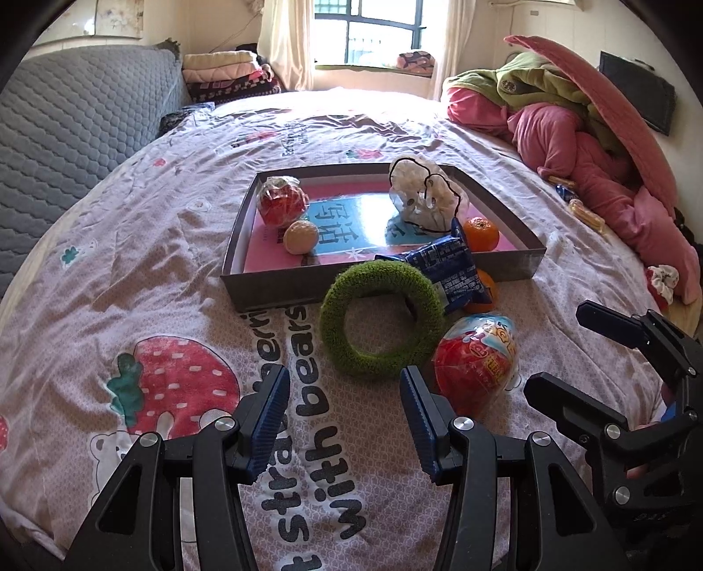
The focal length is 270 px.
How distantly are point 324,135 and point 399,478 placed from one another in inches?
25.10

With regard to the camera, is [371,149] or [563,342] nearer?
[563,342]

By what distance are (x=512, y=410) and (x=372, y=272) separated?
0.136m

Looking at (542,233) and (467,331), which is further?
(542,233)

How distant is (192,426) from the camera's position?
0.137m

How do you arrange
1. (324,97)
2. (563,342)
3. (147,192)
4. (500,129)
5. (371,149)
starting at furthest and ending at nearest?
(324,97), (500,129), (371,149), (147,192), (563,342)

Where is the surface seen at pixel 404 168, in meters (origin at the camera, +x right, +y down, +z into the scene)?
(0.066, -0.154, 0.284)

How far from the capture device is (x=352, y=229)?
0.928 ft

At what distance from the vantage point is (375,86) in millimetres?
2178

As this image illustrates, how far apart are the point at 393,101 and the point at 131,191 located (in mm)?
1074

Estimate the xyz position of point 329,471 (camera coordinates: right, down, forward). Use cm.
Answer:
(-1.0, 9.6, 13.3)

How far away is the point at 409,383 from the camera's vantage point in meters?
0.106

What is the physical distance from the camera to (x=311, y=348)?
18.4 centimetres

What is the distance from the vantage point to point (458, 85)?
2.538 ft

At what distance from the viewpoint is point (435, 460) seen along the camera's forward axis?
6.8 centimetres

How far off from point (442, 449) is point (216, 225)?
0.322m

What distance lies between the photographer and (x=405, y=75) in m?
2.108

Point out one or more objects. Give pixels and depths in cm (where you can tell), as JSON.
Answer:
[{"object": "orange mandarin", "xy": [482, 233], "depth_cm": 23.3}, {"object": "small tan ball", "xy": [301, 237], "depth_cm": 23.5}, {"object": "quilted grey headboard", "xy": [66, 114]}, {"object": "fuzzy green ring", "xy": [381, 320]}, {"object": "black cord", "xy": [446, 180]}, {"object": "blue foil snack packet", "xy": [447, 268], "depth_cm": 17.4}]
